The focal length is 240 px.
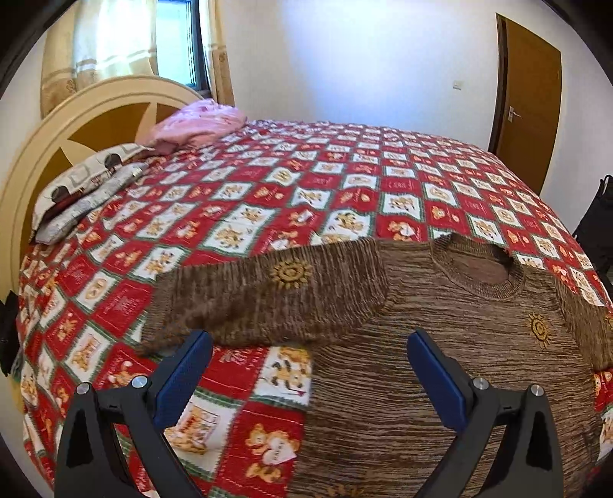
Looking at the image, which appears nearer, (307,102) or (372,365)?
(372,365)

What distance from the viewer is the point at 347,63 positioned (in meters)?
1.508

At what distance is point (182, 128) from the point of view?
2.950 feet

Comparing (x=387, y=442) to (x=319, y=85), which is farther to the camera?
(x=319, y=85)

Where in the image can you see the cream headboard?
(57, 126)

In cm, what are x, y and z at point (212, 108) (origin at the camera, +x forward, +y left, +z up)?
(108.4, 57.0, 91.6)

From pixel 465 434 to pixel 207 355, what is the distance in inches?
4.39

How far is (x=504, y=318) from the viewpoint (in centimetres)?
22.4

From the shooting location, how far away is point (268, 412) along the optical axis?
175 millimetres

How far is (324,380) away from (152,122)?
1542 mm

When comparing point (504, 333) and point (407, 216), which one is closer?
point (504, 333)

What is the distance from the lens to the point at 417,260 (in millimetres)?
305

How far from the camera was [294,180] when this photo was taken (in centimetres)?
54.3

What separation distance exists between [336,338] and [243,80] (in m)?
2.313

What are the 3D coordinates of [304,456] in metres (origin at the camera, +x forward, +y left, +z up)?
(0.145, 0.004, -0.156)

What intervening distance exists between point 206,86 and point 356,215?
5.930ft

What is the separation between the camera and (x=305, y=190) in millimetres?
498

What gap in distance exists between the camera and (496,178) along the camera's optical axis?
59.4 centimetres

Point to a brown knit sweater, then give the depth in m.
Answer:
(392, 364), 0.202 m
